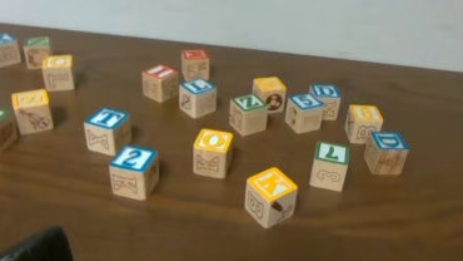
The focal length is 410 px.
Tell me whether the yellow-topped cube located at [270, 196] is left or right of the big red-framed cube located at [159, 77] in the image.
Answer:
right
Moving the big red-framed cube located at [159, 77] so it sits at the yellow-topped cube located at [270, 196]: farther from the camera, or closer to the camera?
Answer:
closer
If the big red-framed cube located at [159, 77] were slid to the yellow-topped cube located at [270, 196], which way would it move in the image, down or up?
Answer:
down
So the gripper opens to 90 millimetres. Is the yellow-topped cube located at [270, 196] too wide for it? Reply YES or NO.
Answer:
NO
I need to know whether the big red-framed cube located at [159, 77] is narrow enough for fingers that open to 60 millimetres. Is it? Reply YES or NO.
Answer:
YES
